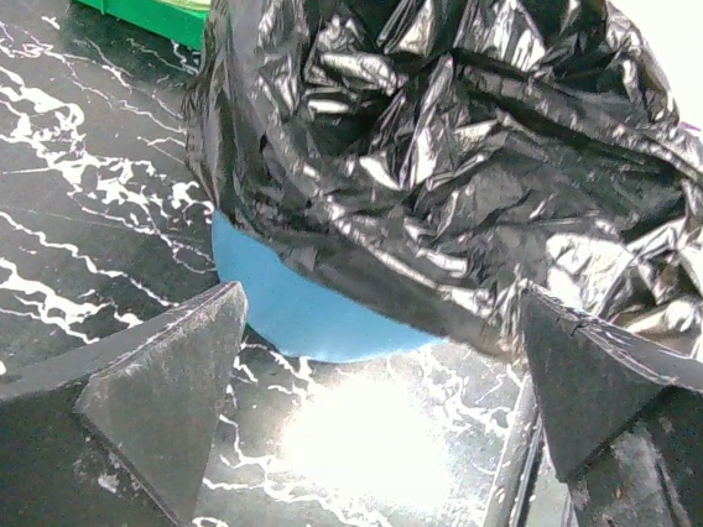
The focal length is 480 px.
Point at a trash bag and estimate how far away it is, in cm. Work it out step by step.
Position in the image: (428, 115)
Edges: (188, 147), (702, 147)
Size in the image = 702 - 188 = 514 px
Physical size ≈ 27.1 cm
Distance = focal length × physical size / size in the image = 480 × 27.1 / 514 = 25.3 cm
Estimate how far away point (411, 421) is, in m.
0.44
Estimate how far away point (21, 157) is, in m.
0.38
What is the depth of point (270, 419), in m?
0.39
